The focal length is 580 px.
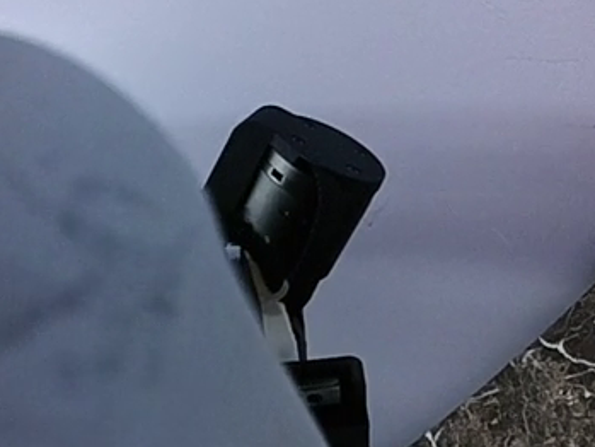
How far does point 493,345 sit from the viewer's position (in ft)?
2.112

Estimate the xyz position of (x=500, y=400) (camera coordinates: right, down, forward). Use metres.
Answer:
(0.211, 0.177, 0.559)

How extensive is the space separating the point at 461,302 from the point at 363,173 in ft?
1.380

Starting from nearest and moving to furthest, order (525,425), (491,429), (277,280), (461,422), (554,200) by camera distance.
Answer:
(277,280)
(525,425)
(491,429)
(461,422)
(554,200)

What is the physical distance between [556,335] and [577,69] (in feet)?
0.966

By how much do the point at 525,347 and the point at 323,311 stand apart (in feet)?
0.816

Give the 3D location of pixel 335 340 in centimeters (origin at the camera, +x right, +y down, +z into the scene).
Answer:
(4.2, 12.8, 63.7)

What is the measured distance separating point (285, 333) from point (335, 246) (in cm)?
4.5

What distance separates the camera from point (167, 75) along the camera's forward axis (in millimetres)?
585

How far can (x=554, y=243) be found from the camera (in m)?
0.625

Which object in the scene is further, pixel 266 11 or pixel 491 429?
pixel 266 11

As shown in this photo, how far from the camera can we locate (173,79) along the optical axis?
586 millimetres

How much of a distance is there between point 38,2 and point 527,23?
0.530 m

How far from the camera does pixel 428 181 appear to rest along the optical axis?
61.2 cm

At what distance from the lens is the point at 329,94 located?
1.949 feet

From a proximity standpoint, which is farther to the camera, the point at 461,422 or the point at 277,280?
the point at 461,422

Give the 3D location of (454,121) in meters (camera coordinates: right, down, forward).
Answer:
(0.167, -0.109, 0.602)

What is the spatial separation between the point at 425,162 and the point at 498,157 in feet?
0.275

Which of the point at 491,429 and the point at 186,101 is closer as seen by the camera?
the point at 491,429

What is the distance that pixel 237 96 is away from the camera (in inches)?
23.30

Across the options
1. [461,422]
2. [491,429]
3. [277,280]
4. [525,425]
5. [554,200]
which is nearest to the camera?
[277,280]

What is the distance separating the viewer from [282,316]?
269 millimetres

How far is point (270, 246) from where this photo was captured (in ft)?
0.868
